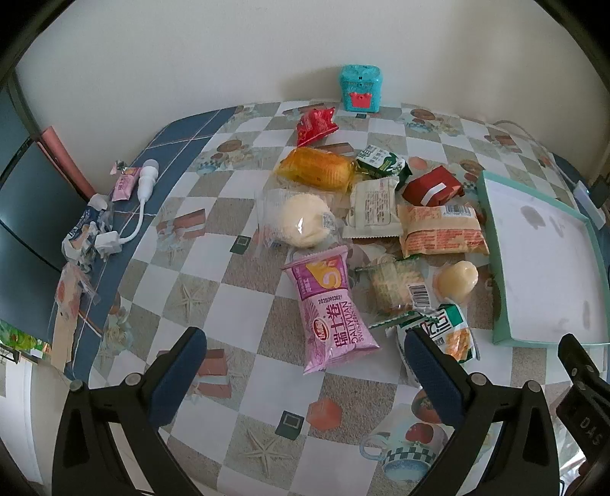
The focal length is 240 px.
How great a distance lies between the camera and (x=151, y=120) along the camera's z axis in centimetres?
54.2

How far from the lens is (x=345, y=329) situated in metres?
0.173

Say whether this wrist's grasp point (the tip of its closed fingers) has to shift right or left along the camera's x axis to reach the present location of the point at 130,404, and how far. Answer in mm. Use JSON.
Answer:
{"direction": "left", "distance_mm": 55}

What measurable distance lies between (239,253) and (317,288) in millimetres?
117

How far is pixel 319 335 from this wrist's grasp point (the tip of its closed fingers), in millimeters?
48

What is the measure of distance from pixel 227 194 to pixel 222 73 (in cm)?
38.3

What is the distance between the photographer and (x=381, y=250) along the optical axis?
23.8 centimetres

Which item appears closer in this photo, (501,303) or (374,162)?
(501,303)

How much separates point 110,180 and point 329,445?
2.194ft

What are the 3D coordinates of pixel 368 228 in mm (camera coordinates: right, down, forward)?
(68, -36, 239)

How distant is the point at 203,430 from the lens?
0.169m

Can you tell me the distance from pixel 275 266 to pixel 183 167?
304 millimetres

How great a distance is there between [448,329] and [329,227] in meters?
0.145

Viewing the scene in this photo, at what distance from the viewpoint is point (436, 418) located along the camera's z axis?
0.488ft

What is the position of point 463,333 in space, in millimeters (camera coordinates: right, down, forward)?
(135, 60, 158)

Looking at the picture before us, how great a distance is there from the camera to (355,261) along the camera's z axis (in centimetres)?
23.6

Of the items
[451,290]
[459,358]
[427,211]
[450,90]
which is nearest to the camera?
[459,358]

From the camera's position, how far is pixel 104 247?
0.909 feet

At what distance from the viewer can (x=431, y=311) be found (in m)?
0.173

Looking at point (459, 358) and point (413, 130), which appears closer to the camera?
point (459, 358)

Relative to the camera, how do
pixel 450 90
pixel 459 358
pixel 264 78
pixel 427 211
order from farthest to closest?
pixel 264 78 > pixel 450 90 > pixel 427 211 > pixel 459 358

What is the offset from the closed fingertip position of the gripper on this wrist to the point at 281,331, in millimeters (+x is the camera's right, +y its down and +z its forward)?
(-21, 30, 82)

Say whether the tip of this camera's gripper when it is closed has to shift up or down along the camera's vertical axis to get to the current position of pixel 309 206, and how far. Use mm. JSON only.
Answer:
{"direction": "up", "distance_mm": 90}

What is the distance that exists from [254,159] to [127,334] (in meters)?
0.323

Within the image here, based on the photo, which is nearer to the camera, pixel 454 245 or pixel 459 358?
pixel 459 358

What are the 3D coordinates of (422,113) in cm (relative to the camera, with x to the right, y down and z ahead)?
(24.4, -30.7, 36.4)

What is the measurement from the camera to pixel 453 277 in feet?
0.594
